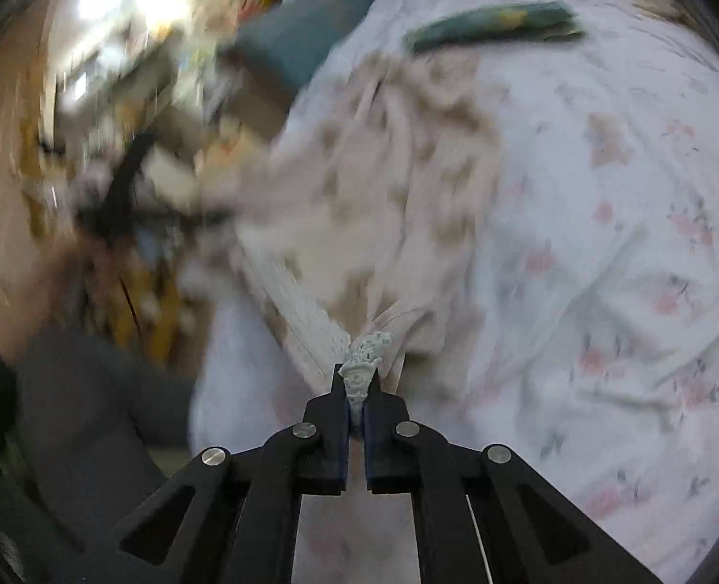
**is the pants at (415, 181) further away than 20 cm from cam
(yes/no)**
Yes

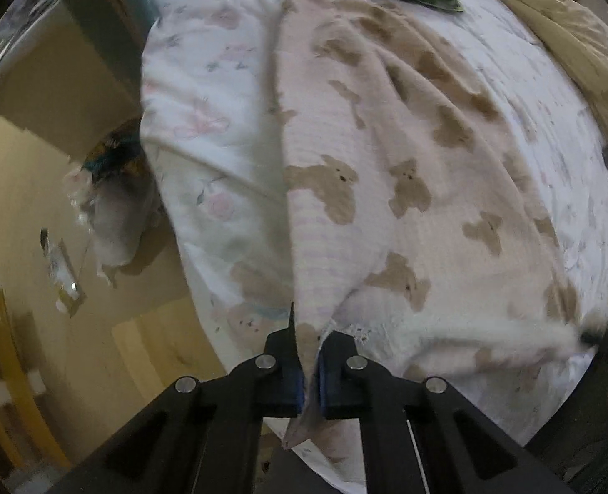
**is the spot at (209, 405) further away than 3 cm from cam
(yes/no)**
Yes

